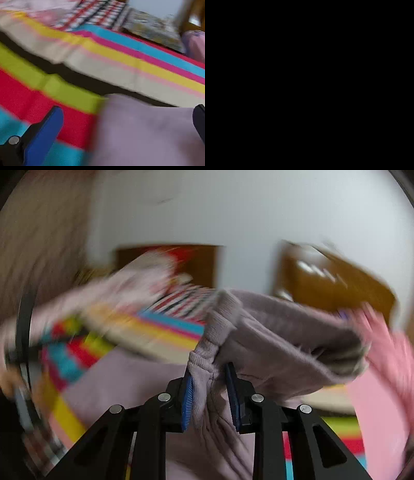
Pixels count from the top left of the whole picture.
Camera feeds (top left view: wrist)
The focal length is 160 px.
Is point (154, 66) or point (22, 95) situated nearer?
point (22, 95)

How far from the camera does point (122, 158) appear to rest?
0.18 m

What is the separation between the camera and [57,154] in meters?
0.20

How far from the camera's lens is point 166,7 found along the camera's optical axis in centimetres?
134.1

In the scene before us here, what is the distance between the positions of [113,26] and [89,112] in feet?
2.70

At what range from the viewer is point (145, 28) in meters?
1.13

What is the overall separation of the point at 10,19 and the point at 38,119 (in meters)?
0.31

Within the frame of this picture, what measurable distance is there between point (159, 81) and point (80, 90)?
194 millimetres

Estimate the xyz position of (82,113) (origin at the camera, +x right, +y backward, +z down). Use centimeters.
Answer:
(-3.4, -25.6, 4.9)

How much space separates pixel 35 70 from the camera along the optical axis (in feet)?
0.94

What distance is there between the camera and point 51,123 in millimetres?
97

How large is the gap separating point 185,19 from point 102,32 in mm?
1261

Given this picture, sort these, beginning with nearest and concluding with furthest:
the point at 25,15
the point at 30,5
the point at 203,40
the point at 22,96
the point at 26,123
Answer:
the point at 26,123 < the point at 22,96 < the point at 25,15 < the point at 30,5 < the point at 203,40

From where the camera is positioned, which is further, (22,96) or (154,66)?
(154,66)

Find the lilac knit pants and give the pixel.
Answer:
(155, 153)

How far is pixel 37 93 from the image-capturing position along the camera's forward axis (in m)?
0.25

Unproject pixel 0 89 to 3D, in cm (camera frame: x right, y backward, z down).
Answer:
(-17.8, -23.2, 1.7)

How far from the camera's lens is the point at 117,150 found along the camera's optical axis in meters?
0.19

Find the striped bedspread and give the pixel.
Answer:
(1, 89)
